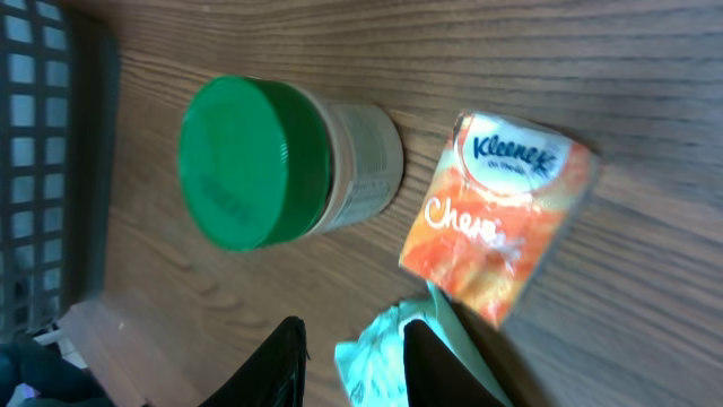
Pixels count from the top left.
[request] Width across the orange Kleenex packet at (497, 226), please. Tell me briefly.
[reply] My estimate is 0.050 metres.
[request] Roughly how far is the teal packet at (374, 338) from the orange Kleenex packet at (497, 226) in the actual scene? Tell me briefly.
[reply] I get 0.096 metres.
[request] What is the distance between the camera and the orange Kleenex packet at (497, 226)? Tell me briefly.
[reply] Maybe 0.138 metres.
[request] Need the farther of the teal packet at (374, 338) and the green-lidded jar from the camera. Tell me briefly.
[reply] Farther: the teal packet
